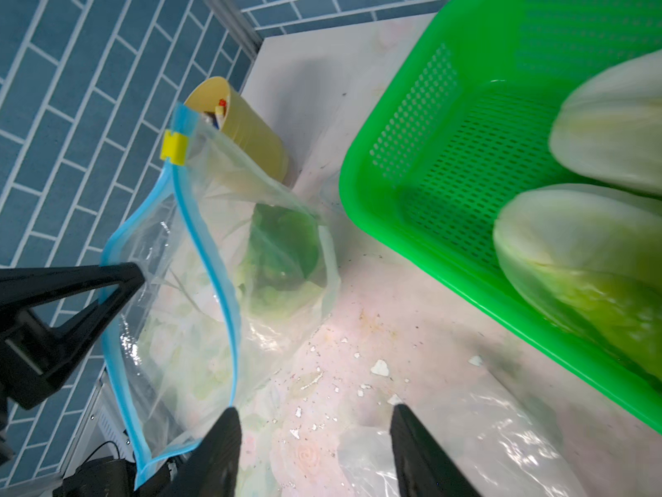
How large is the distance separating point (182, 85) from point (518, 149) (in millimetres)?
602

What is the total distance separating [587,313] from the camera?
20.2 cm

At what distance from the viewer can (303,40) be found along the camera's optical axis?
0.56 metres

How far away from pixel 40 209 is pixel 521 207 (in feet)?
2.20

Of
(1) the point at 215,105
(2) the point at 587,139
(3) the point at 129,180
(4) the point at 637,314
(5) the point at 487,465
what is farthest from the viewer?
(3) the point at 129,180

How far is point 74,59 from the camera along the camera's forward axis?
42.2 centimetres

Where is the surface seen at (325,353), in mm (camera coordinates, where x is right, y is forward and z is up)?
(-8, 366, -129)

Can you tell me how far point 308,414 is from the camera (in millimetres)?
354

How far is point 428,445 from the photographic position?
75mm

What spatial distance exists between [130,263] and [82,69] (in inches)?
18.56

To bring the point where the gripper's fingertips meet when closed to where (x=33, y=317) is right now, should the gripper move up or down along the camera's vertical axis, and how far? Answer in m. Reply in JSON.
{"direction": "up", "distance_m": 0.019}

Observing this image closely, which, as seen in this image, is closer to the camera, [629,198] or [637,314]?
[637,314]

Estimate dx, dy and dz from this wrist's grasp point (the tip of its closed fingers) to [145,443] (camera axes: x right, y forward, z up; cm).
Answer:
(-12.8, 9.5, -7.9)

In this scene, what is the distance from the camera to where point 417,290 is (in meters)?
0.34

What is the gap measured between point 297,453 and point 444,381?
203 millimetres

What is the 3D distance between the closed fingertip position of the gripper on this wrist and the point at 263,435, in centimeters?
34.8

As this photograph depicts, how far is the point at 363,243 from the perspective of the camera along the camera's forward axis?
1.263 ft

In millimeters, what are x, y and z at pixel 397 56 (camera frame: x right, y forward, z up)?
(100, 444, 271)

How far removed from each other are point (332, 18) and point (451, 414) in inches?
23.96

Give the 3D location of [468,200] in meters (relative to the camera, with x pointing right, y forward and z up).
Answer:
(0.157, 0.337, 0.050)

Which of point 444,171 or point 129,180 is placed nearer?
point 444,171

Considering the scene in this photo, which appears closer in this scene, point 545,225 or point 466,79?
point 545,225

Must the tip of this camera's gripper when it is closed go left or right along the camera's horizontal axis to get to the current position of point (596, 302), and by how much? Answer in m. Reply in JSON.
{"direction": "right", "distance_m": 0.183}

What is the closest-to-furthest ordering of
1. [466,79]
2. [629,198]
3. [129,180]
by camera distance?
[629,198] < [466,79] < [129,180]

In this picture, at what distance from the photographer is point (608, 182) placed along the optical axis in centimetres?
24.6

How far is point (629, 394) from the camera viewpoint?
176 mm

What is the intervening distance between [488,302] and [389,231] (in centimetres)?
9.5
